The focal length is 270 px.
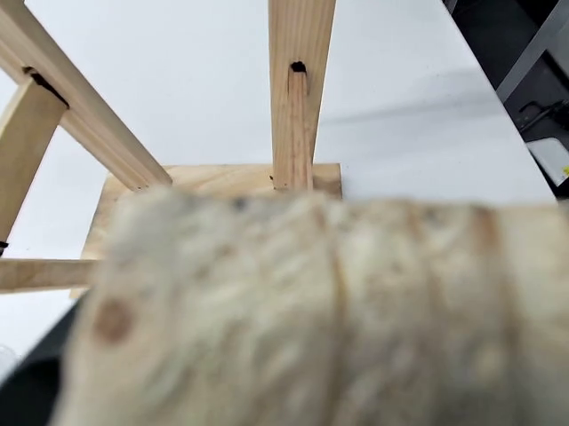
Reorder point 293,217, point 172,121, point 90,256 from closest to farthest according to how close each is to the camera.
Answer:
point 293,217 < point 90,256 < point 172,121

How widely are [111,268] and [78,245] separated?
25.5 centimetres

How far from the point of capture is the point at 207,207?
71 millimetres

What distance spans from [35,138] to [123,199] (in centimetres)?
14.0

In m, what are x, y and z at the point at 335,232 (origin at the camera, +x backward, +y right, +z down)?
(-0.051, 0.007, 0.001)

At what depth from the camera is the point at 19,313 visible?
22.0cm

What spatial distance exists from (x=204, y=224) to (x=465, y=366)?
59mm

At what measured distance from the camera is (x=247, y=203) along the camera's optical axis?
0.239 feet

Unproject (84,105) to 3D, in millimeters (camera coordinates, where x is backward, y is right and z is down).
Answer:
(-133, -106, -60)

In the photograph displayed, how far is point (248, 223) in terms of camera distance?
6.8 cm

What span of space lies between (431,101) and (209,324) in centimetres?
36.0

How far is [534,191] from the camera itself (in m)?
0.27

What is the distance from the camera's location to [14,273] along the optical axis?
11.3 centimetres

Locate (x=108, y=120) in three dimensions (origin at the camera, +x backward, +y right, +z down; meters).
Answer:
(-0.145, -0.103, -0.057)

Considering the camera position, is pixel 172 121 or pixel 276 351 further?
pixel 172 121

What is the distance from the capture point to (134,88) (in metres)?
0.32

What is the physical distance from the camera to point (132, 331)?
5.1 centimetres

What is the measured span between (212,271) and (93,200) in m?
0.28

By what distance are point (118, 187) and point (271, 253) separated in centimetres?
25.7

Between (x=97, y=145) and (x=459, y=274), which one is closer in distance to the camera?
(x=459, y=274)

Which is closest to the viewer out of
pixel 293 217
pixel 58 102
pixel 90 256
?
pixel 293 217

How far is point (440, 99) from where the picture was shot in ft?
1.05

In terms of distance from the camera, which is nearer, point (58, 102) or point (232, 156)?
point (58, 102)
